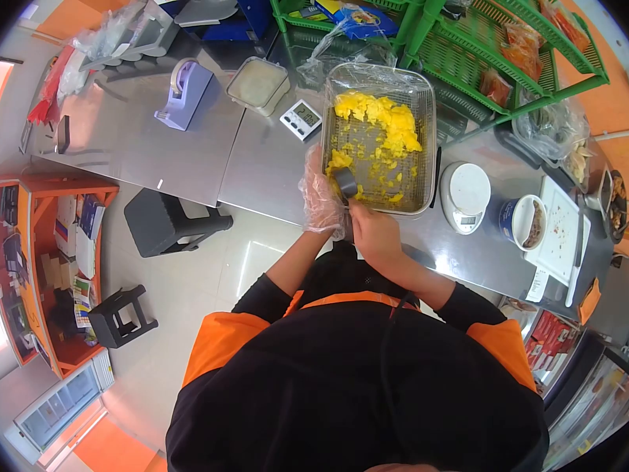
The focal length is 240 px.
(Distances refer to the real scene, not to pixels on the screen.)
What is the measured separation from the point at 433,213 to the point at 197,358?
50.3 cm

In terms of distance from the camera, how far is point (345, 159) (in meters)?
0.440

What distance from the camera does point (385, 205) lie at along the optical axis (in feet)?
1.500

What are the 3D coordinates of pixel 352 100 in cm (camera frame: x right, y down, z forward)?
(7.0, -25.4, 40.0)

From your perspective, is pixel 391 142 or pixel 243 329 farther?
pixel 391 142

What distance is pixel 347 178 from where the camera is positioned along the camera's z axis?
41.2 cm

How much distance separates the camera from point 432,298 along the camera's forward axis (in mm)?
324

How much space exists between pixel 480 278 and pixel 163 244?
1.180 meters

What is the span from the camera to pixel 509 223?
41.1cm

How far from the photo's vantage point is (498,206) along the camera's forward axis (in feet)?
1.491

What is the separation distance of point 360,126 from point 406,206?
0.607ft

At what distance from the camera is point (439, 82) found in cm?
43.7

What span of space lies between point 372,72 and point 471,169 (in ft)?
0.911

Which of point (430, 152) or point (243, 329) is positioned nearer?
point (243, 329)

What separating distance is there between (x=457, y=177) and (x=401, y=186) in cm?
12.2

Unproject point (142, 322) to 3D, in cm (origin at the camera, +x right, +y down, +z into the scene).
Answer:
(-132.0, 65.0, 142.8)

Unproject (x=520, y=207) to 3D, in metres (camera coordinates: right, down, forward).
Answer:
(0.470, -0.071, 0.404)

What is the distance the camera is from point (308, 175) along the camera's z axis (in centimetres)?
39.2

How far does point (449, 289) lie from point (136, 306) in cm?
191.8

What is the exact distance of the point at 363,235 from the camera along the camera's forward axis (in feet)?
1.166
